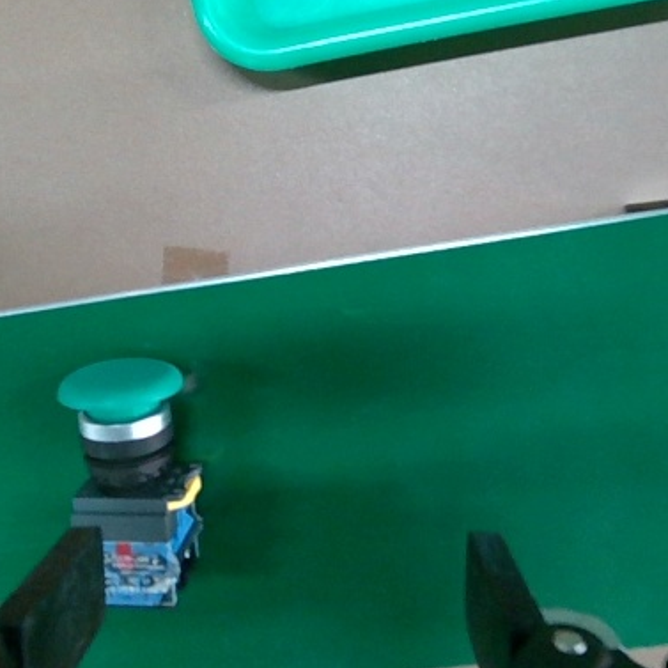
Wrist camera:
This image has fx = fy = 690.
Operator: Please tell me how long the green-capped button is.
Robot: 0.039m.
